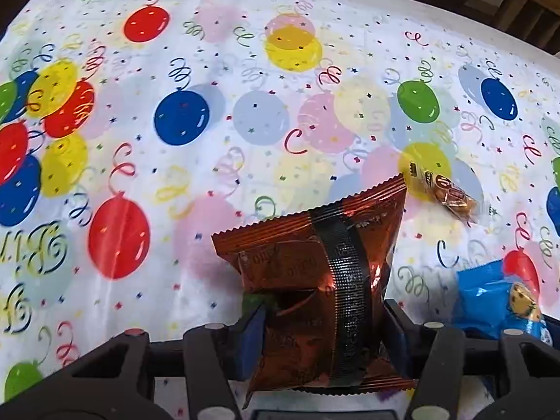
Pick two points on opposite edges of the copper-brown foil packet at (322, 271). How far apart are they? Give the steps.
Physical span ~ 7.0 cm
Opposite edges: (308, 210), (350, 386)
Span in pixels = sqrt((350 - 308)**2 + (386 - 210)**2) = 181 px
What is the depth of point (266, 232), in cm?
13.9
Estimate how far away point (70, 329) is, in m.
0.154
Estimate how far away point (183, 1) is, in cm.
25.6
